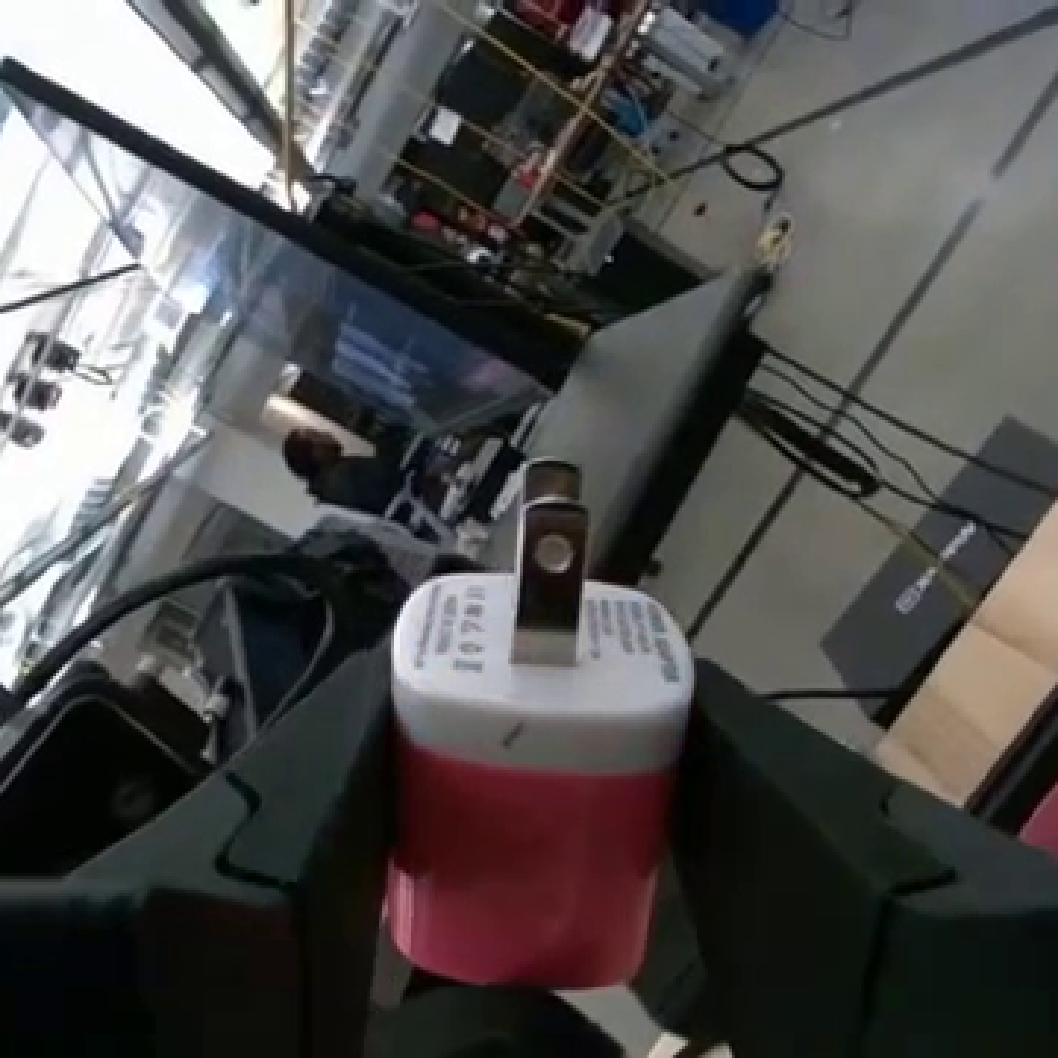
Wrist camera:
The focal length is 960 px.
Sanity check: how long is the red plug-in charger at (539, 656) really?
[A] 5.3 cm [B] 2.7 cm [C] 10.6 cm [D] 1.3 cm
A
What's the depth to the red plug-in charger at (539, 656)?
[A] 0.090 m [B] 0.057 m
A
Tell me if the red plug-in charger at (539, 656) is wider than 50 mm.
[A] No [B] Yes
A
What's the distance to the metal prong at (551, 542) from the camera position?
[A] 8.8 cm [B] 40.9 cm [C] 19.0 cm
A
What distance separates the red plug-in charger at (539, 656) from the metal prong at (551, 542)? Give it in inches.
0.4 in
